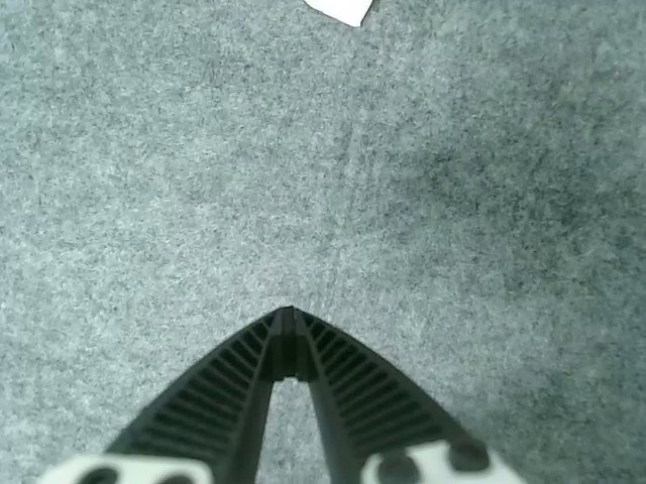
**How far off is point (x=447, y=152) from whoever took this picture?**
199 millimetres

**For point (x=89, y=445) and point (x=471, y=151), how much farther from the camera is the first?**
34 millimetres

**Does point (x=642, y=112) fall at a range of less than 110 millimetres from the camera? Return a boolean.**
False

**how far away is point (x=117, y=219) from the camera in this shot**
217 millimetres

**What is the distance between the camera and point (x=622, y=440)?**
208 millimetres

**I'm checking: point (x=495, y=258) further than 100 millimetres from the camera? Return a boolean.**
True

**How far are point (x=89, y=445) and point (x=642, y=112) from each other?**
301 millimetres

